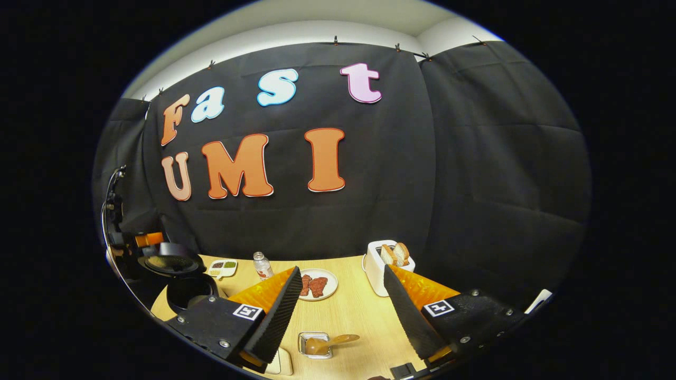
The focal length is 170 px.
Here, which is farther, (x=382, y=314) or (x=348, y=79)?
(x=348, y=79)

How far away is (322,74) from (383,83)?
314 millimetres

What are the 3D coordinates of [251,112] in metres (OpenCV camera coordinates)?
(-0.397, -0.423, 0.605)

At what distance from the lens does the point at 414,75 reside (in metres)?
0.665

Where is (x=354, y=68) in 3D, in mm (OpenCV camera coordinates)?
(81, -725, 629)

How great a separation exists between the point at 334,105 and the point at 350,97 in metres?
0.100

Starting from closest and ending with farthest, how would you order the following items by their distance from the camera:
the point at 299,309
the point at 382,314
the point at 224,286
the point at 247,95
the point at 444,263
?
the point at 382,314
the point at 299,309
the point at 224,286
the point at 247,95
the point at 444,263

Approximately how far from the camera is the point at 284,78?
0.593 metres

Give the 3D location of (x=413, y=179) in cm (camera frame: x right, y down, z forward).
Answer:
(37.7, -8.6, 78.8)

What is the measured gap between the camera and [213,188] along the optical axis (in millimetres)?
667

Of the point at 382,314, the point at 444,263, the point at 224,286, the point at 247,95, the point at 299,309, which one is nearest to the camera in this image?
the point at 382,314

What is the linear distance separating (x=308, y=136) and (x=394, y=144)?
1.323 feet

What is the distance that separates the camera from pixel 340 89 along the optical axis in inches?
25.41

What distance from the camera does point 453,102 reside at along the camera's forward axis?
578 millimetres

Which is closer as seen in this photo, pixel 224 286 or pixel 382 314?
pixel 382 314

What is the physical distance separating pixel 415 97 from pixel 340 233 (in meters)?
0.905

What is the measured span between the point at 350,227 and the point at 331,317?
0.486 m

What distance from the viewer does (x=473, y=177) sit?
0.562 m

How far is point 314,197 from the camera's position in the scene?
0.743m

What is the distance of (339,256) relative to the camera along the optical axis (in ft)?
2.718

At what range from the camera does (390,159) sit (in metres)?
0.756

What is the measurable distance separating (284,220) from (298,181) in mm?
222

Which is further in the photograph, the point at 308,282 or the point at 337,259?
the point at 337,259
